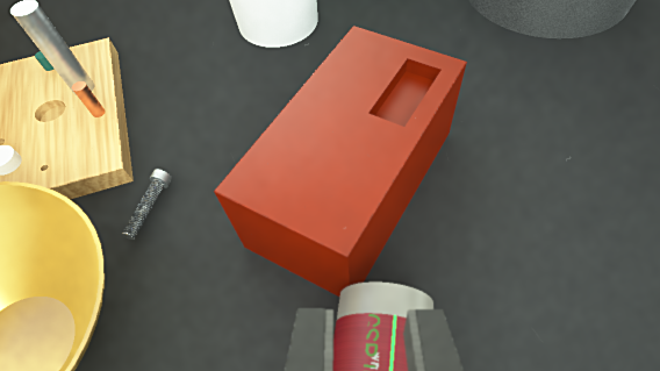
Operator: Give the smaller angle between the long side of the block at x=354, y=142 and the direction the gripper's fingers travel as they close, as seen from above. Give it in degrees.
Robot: 61
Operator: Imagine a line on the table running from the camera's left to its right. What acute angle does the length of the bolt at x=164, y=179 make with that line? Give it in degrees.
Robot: 75
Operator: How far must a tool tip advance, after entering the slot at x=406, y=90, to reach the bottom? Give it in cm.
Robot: 0.9
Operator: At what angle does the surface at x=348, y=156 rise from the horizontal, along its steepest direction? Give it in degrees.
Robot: 0
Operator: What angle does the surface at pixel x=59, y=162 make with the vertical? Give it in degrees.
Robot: 90
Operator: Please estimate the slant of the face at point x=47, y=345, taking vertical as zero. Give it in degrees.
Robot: 90
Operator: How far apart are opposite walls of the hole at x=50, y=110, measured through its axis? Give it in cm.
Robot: 2.2
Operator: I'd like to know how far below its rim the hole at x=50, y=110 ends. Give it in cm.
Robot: 0.7
